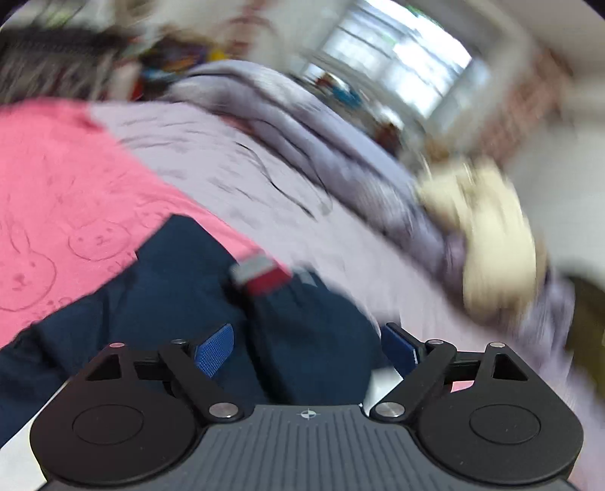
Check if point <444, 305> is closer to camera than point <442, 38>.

Yes.

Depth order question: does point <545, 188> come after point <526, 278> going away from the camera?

Yes.

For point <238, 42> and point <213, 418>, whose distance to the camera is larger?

Point <238, 42> is deeper.

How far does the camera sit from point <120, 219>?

Looks like 0.254m.

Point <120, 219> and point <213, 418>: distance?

About 0.280m.

